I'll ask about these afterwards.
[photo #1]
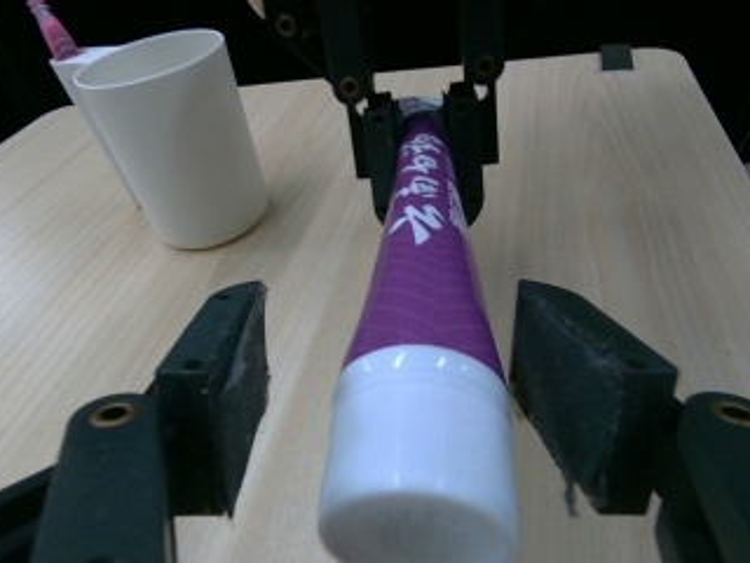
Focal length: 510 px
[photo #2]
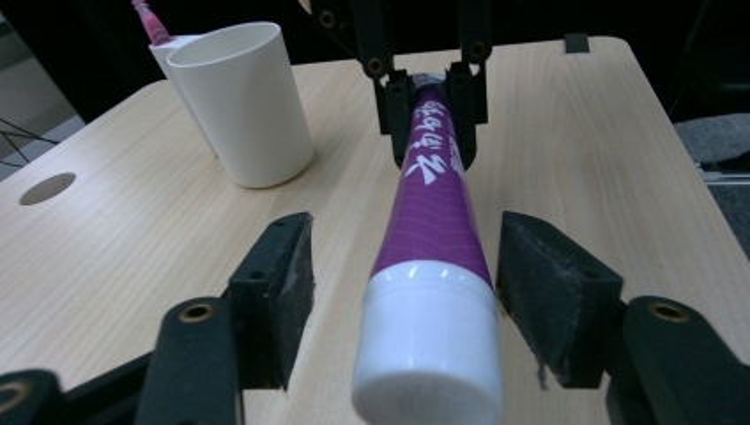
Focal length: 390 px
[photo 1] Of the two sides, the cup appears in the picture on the left.
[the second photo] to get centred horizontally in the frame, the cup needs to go right.
